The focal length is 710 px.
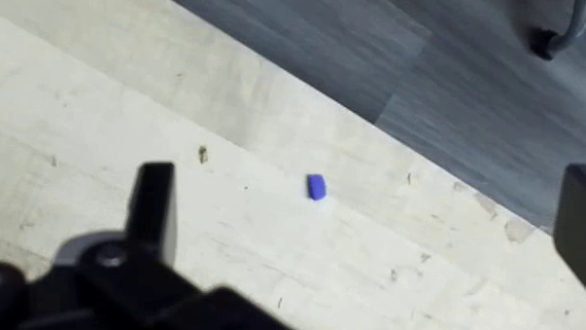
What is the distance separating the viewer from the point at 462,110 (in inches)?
59.42

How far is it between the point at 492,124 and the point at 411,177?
1201mm

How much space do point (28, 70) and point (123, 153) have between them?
0.194 ft

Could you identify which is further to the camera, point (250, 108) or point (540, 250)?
point (540, 250)

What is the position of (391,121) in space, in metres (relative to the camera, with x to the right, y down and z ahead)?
(0.196, -0.090, 1.460)

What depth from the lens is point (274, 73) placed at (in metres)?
0.349

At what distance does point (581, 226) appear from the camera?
15.7 centimetres

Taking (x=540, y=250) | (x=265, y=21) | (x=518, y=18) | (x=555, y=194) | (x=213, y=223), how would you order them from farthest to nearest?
(x=555, y=194) → (x=518, y=18) → (x=265, y=21) → (x=540, y=250) → (x=213, y=223)

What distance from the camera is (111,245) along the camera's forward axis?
115mm

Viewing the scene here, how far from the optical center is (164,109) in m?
0.335

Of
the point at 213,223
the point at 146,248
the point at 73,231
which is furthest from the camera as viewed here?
the point at 213,223

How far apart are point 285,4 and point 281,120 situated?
3.163ft

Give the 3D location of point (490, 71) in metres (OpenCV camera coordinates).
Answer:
(0.404, -0.195, 1.497)

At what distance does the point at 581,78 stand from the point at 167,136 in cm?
143.4

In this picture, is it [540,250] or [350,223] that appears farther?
[540,250]

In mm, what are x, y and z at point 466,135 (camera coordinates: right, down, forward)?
(363, -64, 1536)

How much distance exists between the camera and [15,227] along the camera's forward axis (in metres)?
0.327

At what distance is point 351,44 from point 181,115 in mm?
1058

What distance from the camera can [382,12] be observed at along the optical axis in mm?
1360

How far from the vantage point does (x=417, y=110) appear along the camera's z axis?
1.472m

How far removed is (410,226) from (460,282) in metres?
0.056

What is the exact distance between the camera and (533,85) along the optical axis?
155.0cm

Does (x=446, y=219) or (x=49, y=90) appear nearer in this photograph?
(x=49, y=90)
